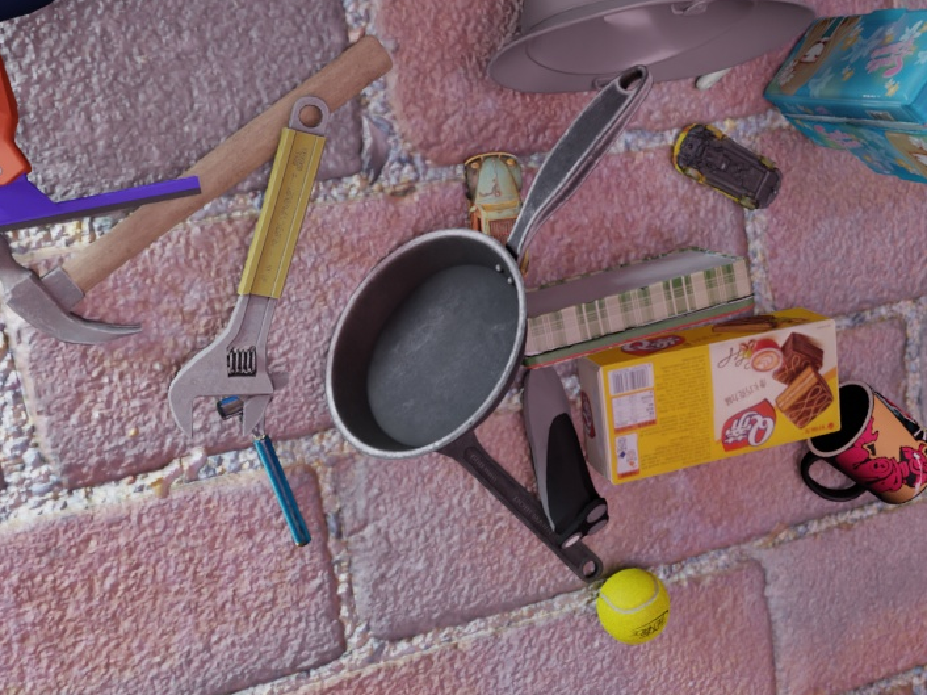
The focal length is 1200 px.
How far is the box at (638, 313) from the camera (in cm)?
99.6
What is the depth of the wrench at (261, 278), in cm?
90.8
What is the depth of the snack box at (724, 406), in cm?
107.5
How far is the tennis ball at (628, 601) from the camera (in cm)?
108.5
